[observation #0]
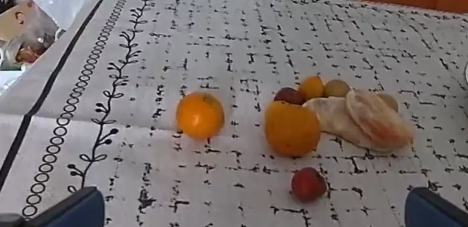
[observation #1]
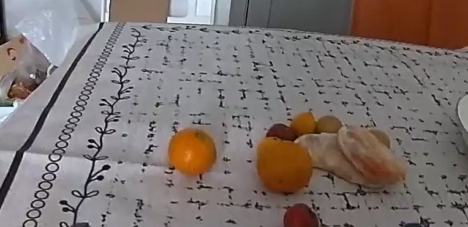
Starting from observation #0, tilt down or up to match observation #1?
up

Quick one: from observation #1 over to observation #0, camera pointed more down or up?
down

